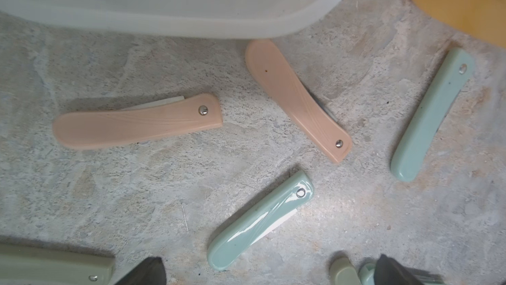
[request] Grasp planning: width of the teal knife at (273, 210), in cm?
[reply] 2.2 cm
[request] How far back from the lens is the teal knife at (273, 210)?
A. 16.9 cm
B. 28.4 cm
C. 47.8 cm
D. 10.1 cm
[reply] A. 16.9 cm
